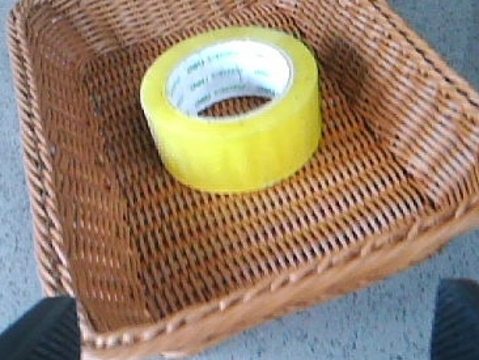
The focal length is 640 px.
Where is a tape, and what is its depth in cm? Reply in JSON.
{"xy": [248, 151], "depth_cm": 36.9}
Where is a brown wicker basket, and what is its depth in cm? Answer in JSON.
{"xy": [172, 266], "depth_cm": 36.2}
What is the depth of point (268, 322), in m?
0.34
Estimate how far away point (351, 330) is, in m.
0.34
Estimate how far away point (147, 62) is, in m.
0.50
